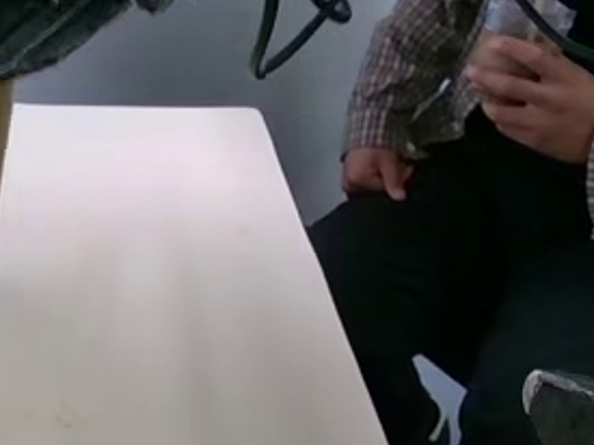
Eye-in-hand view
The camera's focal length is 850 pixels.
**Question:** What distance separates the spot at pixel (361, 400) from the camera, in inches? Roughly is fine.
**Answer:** I'd say 16 in.

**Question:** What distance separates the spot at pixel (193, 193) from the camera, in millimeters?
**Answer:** About 580 mm.

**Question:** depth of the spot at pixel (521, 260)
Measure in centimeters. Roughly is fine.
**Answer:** 90 cm, roughly.

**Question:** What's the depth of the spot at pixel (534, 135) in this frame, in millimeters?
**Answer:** Around 814 mm.

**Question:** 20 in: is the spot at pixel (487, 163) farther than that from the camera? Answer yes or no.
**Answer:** yes

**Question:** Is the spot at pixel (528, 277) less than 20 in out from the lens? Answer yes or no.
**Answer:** no

